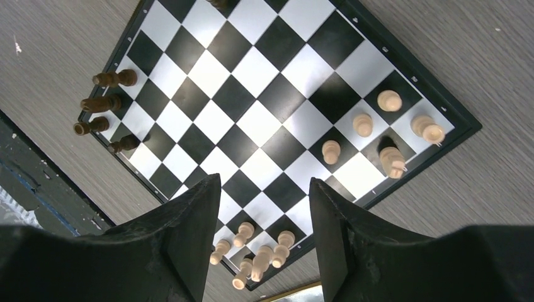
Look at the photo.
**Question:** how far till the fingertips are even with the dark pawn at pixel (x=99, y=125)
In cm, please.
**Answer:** 12.5 cm from the fingertips.

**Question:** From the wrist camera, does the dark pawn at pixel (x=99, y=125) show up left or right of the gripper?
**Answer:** Looks like left.

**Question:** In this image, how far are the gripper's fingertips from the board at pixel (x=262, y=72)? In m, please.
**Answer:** The board at pixel (x=262, y=72) is 0.122 m away.

